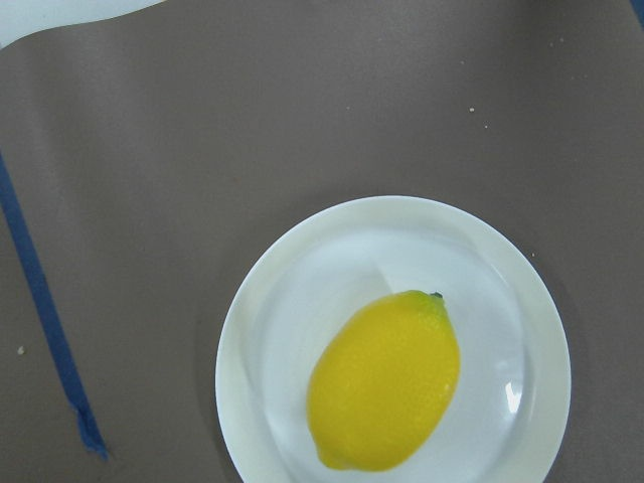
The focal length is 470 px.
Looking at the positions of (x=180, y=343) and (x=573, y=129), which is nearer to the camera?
(x=180, y=343)

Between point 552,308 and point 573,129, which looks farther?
point 573,129

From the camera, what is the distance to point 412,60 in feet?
0.932

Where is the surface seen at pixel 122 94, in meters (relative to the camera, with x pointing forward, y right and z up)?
(0.272, -0.116, 0.087)

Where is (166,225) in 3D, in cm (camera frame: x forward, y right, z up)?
(26.6, -8.9, 1.0)

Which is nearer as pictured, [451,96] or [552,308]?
[552,308]

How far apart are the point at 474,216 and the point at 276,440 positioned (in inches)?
6.70

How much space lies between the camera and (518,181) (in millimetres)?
280

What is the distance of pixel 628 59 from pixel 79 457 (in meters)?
0.400

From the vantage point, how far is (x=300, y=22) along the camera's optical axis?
0.283m

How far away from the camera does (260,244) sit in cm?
26.8

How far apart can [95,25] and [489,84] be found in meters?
0.239

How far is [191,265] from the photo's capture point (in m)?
0.265

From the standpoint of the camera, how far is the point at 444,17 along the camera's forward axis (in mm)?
289

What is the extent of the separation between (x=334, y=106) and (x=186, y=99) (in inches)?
3.42

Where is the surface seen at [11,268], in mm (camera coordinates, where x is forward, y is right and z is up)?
(260, -173, -14)

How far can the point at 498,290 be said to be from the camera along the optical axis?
0.266 metres

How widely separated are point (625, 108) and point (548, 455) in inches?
8.37

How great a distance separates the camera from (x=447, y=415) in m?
0.261

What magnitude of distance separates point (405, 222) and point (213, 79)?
140 mm

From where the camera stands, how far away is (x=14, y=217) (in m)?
0.262
